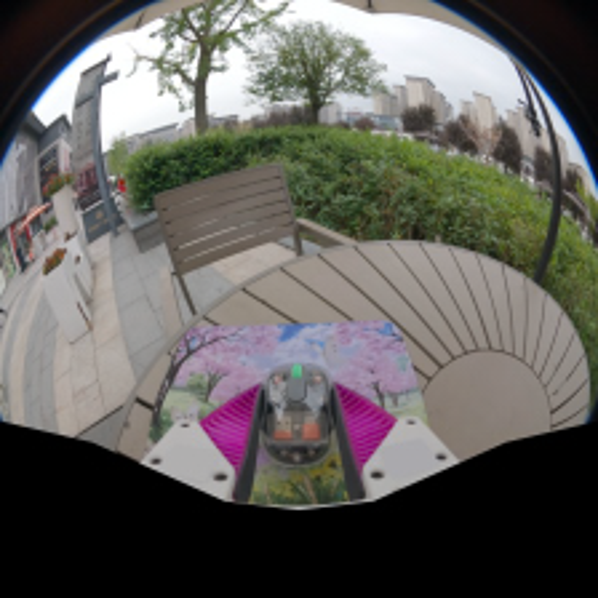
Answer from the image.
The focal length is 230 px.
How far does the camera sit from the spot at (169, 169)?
Around 229.1 centimeters

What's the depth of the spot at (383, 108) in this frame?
Around 413.2 centimeters

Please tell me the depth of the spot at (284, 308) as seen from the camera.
Around 31.7 centimeters

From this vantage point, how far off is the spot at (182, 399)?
Around 20.5 centimeters

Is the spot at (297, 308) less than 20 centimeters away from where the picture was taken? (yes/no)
No

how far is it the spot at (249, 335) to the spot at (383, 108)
Around 662.0 centimeters

